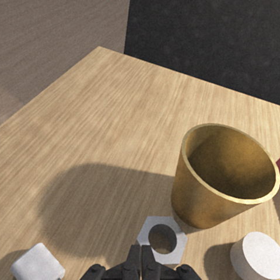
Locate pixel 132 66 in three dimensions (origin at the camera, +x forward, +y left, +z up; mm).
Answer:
(411, 13, 135)

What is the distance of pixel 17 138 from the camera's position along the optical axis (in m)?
0.256

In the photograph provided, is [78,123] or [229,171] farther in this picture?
[78,123]

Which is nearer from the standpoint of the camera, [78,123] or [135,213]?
[135,213]

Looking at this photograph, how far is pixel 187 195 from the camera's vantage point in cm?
18.7

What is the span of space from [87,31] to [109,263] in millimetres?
2285

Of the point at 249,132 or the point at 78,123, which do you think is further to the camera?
the point at 249,132

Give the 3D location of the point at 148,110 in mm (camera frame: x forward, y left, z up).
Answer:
(331, -12, 44)

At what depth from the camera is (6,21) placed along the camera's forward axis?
1.966 metres

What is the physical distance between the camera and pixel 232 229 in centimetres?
22.4

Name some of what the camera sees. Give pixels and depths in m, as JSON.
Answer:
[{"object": "cup", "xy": [224, 172], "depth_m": 0.233}, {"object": "nut", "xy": [170, 234], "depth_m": 0.199}, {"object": "cap", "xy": [258, 258], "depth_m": 0.185}, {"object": "charger", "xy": [37, 265], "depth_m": 0.162}]

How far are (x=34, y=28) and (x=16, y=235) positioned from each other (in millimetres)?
2227

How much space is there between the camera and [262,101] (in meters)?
0.405

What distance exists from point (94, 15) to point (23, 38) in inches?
36.31

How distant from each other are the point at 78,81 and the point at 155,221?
252 mm

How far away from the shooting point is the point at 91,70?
0.380m

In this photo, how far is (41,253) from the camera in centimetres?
16.8

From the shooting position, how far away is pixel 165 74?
1.352 feet
